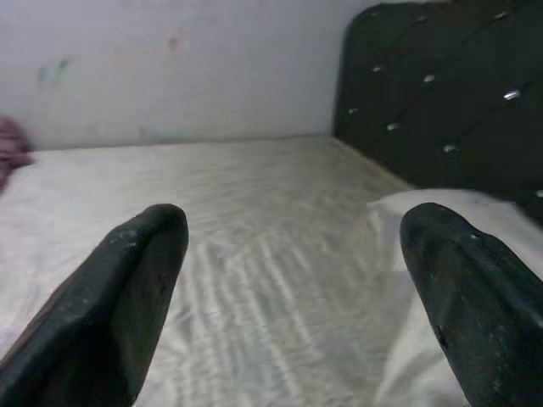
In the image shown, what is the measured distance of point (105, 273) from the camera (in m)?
0.063

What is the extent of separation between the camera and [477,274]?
0.066 m

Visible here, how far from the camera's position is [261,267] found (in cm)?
74.7

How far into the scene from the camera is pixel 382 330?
61.3cm

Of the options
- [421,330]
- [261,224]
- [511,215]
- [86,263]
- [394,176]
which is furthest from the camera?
[394,176]

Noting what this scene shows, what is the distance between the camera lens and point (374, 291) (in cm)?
70.0

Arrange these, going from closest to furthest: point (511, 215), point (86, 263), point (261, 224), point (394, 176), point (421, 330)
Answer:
1. point (86, 263)
2. point (421, 330)
3. point (511, 215)
4. point (261, 224)
5. point (394, 176)

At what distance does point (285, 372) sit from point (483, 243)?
1.712 ft

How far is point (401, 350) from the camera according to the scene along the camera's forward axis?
1.531ft

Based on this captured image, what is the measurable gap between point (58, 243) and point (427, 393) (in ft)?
2.545

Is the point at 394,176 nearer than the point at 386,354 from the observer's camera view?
No

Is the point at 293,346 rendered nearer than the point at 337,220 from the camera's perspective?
Yes

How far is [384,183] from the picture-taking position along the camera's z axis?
3.809ft

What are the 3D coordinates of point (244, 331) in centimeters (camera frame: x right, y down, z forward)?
(-4.9, 21.8, 59.2)

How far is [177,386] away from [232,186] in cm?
65.0

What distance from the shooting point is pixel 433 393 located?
17.27 inches

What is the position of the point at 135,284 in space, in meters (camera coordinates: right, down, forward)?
(-0.027, 0.015, 0.067)

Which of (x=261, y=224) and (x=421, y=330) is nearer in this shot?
(x=421, y=330)

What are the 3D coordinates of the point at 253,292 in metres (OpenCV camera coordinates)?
(-0.040, 0.171, 0.679)

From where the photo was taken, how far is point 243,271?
0.729m

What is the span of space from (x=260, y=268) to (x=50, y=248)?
46.5 cm

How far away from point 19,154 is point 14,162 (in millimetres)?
34

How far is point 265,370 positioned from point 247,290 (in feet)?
0.582
